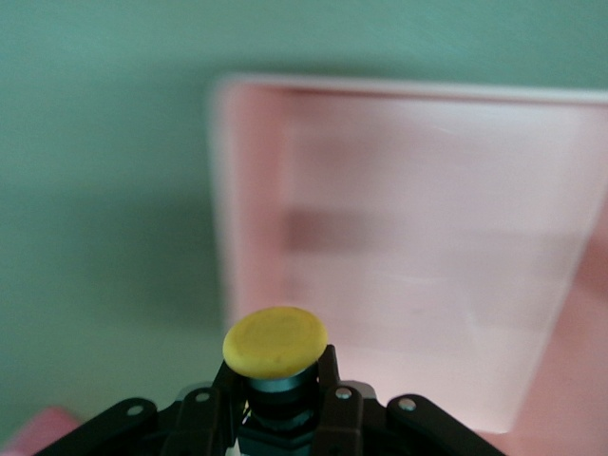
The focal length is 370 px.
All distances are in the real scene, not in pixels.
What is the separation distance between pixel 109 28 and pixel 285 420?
275 mm

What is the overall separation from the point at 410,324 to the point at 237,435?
212 millimetres

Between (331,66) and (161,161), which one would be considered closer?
(331,66)

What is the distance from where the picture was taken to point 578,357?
25.8 centimetres

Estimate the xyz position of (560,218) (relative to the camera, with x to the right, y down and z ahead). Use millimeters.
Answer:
(178, -7, 255)

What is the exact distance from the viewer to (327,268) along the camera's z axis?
303mm

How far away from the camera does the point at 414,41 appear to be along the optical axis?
224 millimetres

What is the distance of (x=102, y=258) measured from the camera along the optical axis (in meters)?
0.34

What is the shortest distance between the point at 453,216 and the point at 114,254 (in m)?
0.29

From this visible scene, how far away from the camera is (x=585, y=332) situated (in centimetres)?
25.2

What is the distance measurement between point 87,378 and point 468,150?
1.507ft

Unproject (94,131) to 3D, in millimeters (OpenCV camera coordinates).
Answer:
(-168, -78, 289)

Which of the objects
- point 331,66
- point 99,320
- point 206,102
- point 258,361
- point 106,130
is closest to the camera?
point 258,361

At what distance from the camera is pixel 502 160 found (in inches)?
9.64

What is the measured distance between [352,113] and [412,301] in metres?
0.16

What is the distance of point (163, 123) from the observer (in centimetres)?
27.6

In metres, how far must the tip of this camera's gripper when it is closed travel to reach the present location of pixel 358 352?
0.19

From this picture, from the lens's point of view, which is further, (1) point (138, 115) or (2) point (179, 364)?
(2) point (179, 364)

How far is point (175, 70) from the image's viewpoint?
25.9cm

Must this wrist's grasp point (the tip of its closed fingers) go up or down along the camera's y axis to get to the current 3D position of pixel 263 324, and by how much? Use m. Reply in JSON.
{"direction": "up", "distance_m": 0.023}

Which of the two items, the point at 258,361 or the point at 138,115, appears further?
the point at 138,115

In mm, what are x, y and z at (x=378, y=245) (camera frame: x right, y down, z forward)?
(56, 13, 287)

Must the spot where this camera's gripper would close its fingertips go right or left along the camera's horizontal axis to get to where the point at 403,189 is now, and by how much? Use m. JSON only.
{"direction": "right", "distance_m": 0.081}

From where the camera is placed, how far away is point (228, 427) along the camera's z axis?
0.403 ft

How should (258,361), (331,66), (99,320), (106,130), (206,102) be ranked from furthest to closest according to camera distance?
(99,320) → (106,130) → (206,102) → (331,66) → (258,361)

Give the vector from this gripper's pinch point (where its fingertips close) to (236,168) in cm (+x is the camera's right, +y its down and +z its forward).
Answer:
(-2.7, -9.2, 3.4)

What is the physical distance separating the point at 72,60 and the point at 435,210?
0.946ft
